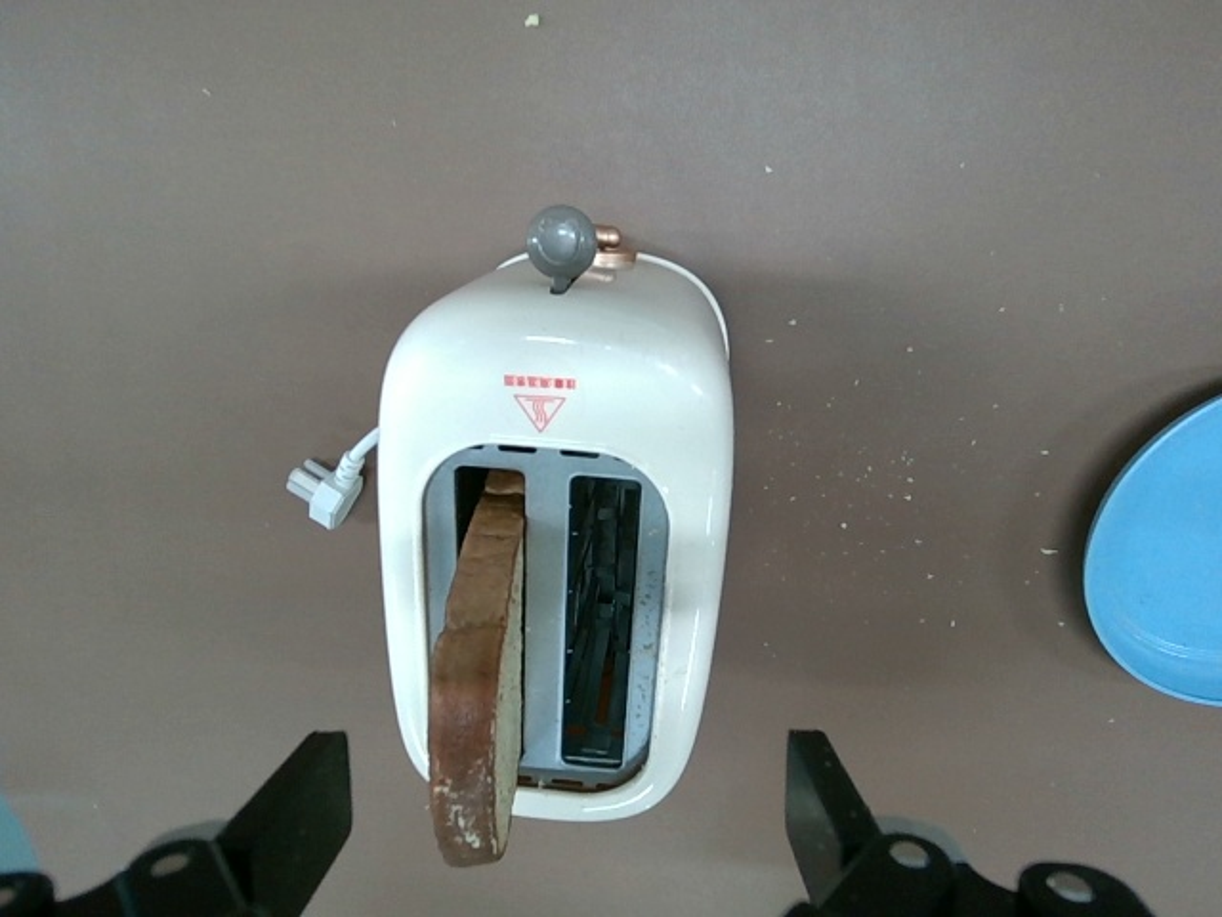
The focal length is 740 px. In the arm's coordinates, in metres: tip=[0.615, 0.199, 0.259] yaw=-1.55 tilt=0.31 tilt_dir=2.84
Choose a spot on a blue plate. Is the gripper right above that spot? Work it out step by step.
Blue plate: pixel (1156, 533)
Going straight down, the gripper lands at: (620, 515)
Error right in the picture ≈ 0.283 m
Error up in the picture ≈ -0.072 m
Picture right, in the arm's axes = (cos(yaw), sin(yaw)) = (cos(-1.55), sin(-1.55)) = (0.021, -1.000)
Picture up, in the arm's axes = (-sin(yaw), cos(yaw)) = (1.000, 0.021)
Move = error right × picture right + error up × picture up = 0.283 × (0.021, -1.000) + (-0.072) × (1.000, 0.021) = (-0.066, -0.285) m
Goal = tip + move = (0.615, 0.199) + (-0.066, -0.285) = (0.549, -0.086) m
Distance to move = √((-0.066)² + (-0.285)²) = 0.293 m
Lined up (within 0.02 m)? 0.293 ≥ 0.02, so no
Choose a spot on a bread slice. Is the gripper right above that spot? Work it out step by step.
Bread slice: pixel (478, 654)
Going straight down, the gripper lands at: (620, 515)
Error right in the picture ≈ -0.035 m
Error up in the picture ≈ -0.013 m
Picture right, in the arm's axes = (cos(yaw), sin(yaw)) = (cos(-1.55), sin(-1.55)) = (0.021, -1.000)
Picture up, in the arm's axes = (-sin(yaw), cos(yaw)) = (1.000, 0.021)
Move = error right × picture right + error up × picture up = -0.035 × (0.021, -1.000) + (-0.013) × (1.000, 0.021) = (-0.014, 0.035) m
Goal = tip + move = (0.615, 0.199) + (-0.014, 0.035) = (0.601, 0.234) m
Distance to move = √((-0.014)² + 0.035²) = 0.038 m
Lined up (within 0.02 m)? 0.038 ≥ 0.02, so no
